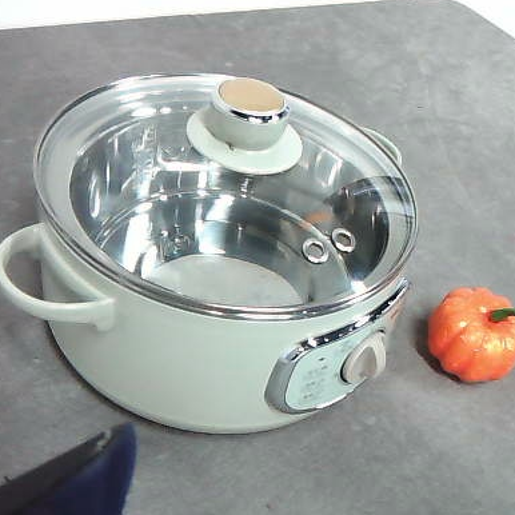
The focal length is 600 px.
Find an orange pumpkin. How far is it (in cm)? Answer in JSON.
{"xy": [475, 330], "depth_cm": 47.9}
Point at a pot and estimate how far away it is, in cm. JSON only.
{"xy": [220, 239], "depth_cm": 51.9}
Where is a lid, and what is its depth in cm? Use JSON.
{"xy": [223, 196], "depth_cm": 49.3}
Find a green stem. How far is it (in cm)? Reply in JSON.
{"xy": [496, 315], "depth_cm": 48.4}
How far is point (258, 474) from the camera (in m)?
0.41
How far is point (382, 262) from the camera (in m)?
0.40
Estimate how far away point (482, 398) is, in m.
0.50
